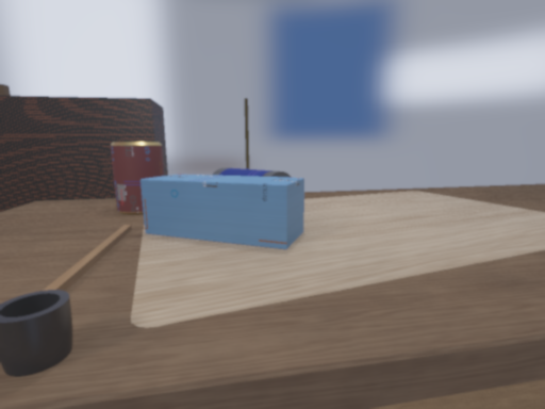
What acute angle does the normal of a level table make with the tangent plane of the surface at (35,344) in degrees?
3

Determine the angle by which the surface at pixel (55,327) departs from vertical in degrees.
1

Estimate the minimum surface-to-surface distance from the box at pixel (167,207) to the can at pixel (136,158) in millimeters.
75

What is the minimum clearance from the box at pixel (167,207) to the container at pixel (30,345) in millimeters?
177

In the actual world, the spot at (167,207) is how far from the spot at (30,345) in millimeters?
220

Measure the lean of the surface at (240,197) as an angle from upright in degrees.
0

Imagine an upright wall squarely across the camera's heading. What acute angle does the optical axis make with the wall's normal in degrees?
11

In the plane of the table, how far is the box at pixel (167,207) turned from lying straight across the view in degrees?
20

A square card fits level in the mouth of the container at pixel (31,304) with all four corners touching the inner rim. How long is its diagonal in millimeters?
23

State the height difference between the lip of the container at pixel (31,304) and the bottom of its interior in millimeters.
21

